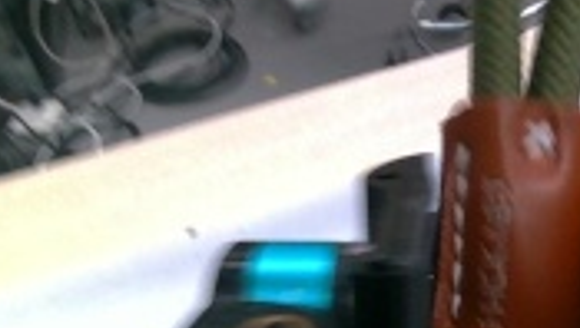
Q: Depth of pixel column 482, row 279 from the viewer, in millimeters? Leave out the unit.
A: 86
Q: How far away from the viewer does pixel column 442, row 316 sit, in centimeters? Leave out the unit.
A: 9
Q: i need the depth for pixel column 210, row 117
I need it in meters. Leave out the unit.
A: 1.40
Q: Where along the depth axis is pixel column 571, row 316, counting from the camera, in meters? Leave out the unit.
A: 0.08
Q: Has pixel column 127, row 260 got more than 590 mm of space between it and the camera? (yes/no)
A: no
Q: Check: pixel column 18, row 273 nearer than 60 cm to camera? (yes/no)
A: yes
